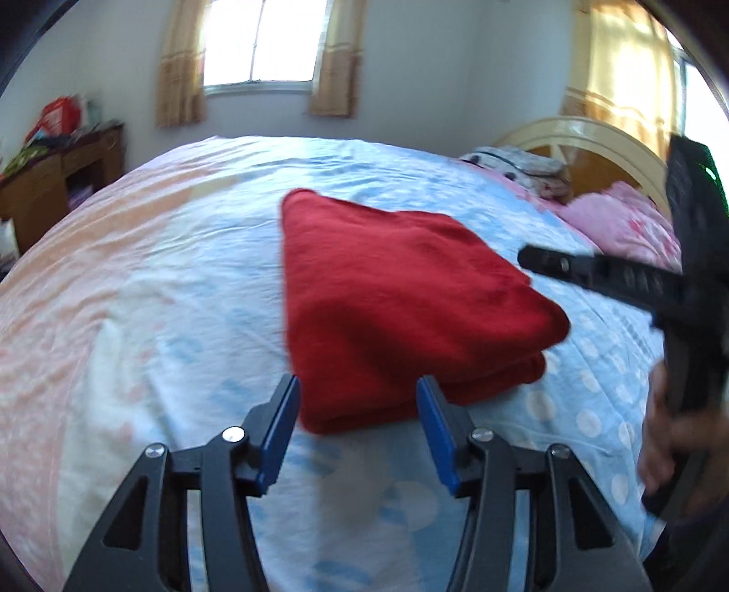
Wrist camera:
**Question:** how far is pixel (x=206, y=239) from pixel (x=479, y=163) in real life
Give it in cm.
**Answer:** 142.6 cm

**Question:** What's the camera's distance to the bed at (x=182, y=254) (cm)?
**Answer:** 24.5 cm

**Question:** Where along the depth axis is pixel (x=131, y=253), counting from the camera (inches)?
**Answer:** 9.3 in

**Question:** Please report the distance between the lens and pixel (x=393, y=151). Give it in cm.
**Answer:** 101.6 cm

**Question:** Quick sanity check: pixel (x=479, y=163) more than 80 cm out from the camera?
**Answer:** yes

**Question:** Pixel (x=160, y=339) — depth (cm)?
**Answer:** 16.1 cm

